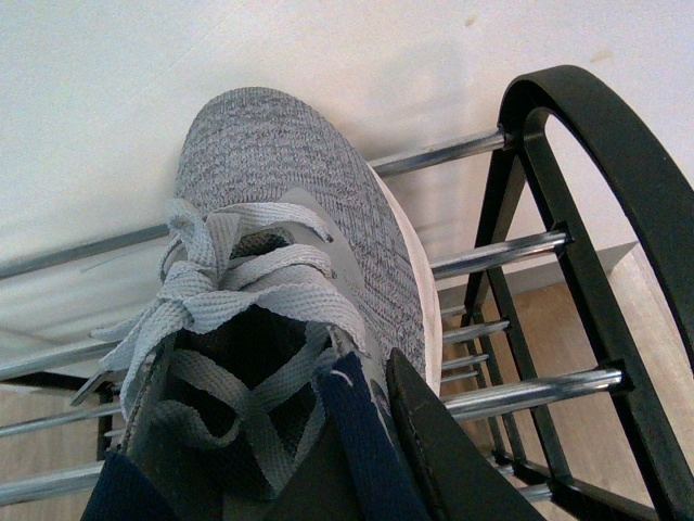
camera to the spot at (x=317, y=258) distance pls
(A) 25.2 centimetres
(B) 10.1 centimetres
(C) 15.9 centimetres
B

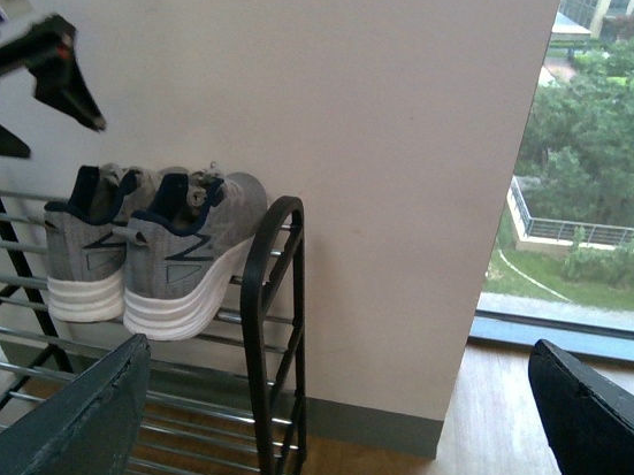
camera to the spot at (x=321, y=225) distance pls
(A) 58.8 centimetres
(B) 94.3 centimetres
A

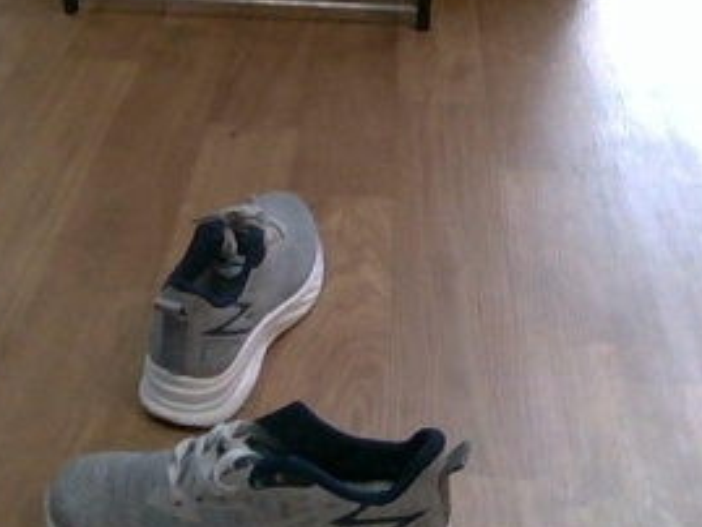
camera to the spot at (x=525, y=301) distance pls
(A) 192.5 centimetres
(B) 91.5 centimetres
B

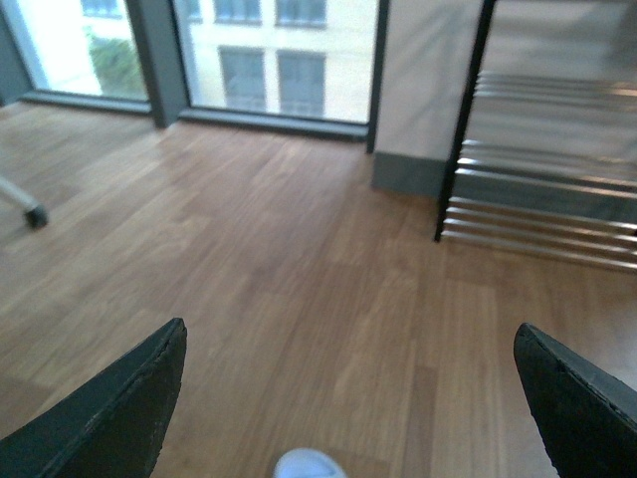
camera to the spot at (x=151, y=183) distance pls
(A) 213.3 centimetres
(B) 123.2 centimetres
B

